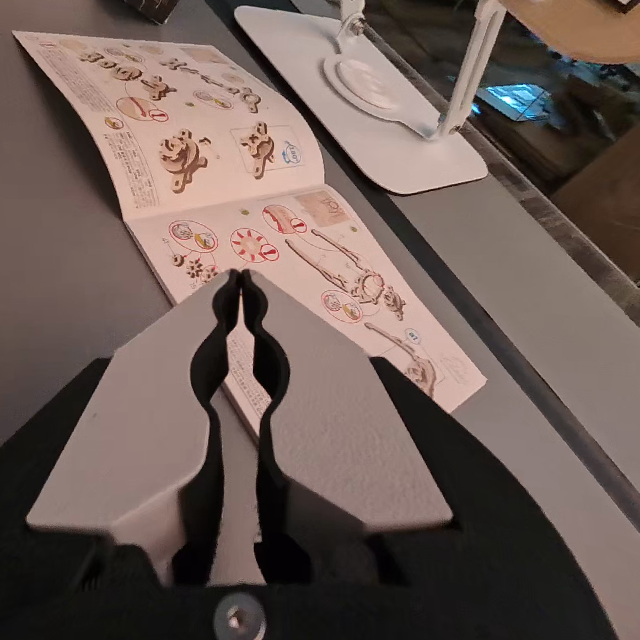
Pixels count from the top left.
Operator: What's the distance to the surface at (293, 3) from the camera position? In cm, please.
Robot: Estimated at 44.1 centimeters.
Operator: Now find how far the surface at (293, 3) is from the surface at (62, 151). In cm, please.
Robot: My estimate is 35.0 centimeters.
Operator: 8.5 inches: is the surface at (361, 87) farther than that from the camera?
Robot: yes
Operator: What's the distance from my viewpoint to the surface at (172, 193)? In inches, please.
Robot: Roughly 8.3 inches.
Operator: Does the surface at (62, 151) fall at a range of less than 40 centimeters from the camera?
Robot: yes
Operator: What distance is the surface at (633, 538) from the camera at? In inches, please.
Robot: It's roughly 10.0 inches from the lens.
